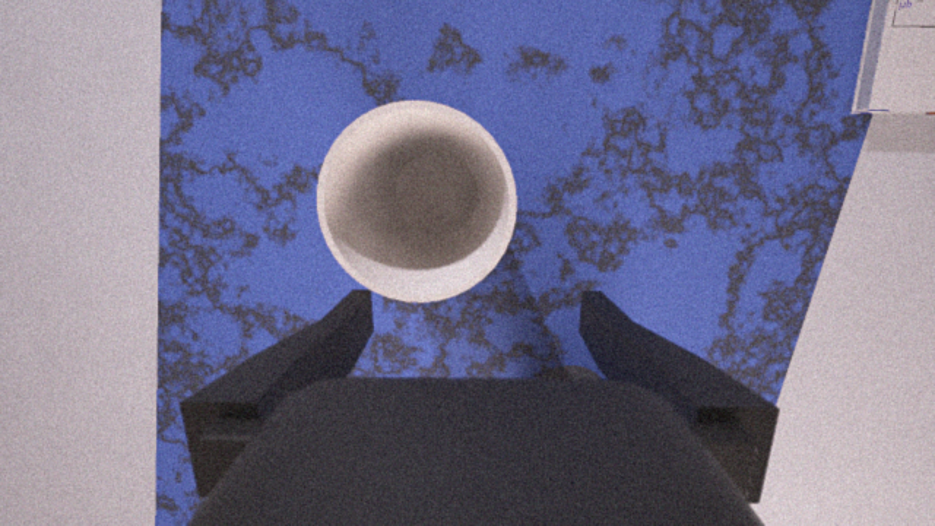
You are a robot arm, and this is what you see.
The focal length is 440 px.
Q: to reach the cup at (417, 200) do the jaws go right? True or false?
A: False
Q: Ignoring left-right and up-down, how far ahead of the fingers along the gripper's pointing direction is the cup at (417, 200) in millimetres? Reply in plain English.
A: About 137mm.
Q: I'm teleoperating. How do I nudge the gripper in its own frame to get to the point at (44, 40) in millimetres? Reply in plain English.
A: The fingertips need to go 267mm to the left, 117mm up and 149mm forward.
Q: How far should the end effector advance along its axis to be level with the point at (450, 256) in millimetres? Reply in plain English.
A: 85mm ahead.
